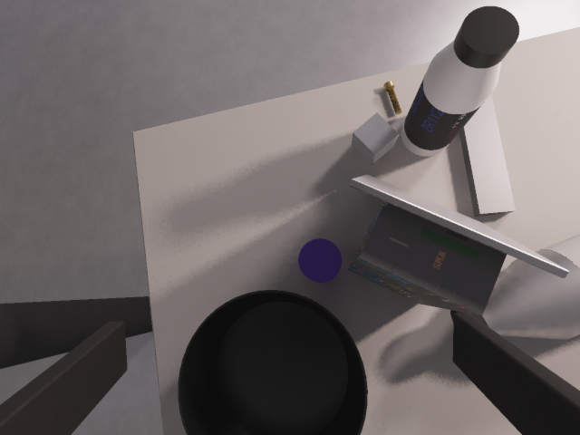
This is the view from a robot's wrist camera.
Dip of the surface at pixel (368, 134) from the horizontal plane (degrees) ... 0
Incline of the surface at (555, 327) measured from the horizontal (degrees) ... 45
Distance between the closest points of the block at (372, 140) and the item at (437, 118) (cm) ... 0.9
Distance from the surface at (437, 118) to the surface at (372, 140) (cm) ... 5.9
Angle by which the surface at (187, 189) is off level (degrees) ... 0
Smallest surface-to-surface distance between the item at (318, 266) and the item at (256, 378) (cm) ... 1.3
